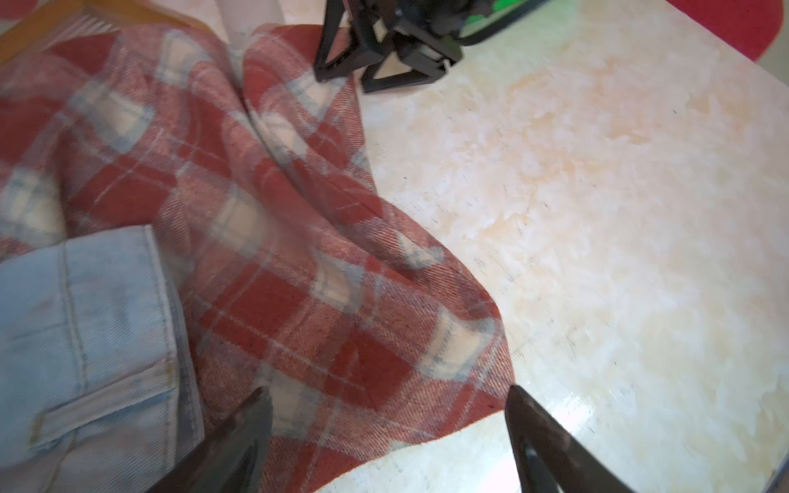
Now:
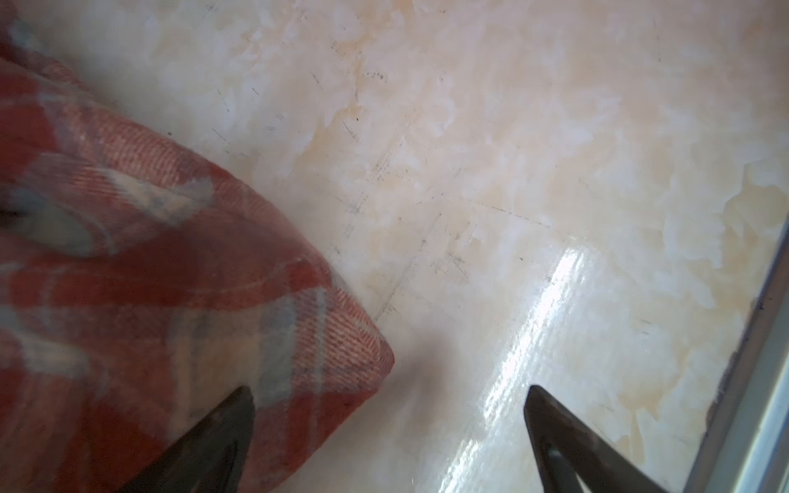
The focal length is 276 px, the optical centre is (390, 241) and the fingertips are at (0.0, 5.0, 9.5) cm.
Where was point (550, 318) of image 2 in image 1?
[628, 414]
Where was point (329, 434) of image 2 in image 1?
[471, 423]
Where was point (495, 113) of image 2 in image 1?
[615, 261]
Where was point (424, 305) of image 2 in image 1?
[543, 362]
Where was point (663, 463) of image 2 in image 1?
out of view
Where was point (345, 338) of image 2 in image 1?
[505, 359]
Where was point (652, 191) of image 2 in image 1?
[713, 361]
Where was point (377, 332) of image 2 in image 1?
[512, 364]
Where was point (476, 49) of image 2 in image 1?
[610, 217]
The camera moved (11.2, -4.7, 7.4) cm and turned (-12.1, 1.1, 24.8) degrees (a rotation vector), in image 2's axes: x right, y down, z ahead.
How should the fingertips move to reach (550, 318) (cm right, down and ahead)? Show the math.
Match in image 1: (628, 414)
Lens distortion: small
With the camera's turn undone = (628, 414) rotated by (12.1, -1.1, -24.8) degrees = (639, 240)
Disparity in x = 639 − 550 = 89 px
Pixels from centre = 639 − 390 = 249 px
Depth = (focal length × move right − pixels from centre × move ahead) / disparity = (276 × 11.2 − 249 × 7.4) / 89 = (3091.2 − 1842.6) / 89 = 1248.6 / 89 = 14.0 cm
Right of the camera ≈ 8.1 cm
Down from the camera ≈ 3.7 cm
Offset = (right, down, depth) − fingertips = (8.1, 3.7, 14.0) − (0.0, 5.0, 9.5) = (8.1, -1.3, 4.5) cm
Would the fingertips close on that exact spot? no
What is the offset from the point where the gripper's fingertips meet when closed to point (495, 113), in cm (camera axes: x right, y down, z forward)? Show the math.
Match in image 1: (615, 261)
Lens distortion: small
With the camera's turn undone = (615, 261) rotated by (12.1, -1.1, -24.8) degrees = (591, 106)
Disparity in x = 591 − 495 = 96 px
Pixels from centre = 591 − 390 = 201 px
Depth = (focal length × move right − pixels from centre × move ahead) / disparity = (276 × 11.2 − 201 × 7.4) / 96 = (3091.2 − 1487.4) / 96 = 1603.8 / 96 = 16.7 cm
Right of the camera ≈ 6.4 cm
Down from the camera ≈ -7.3 cm
Offset = (right, down, depth) − fingertips = (6.4, -7.3, 16.7) − (0.0, 5.0, 9.5) = (6.4, -12.3, 7.2) cm
Would the fingertips close on that exact spot? no
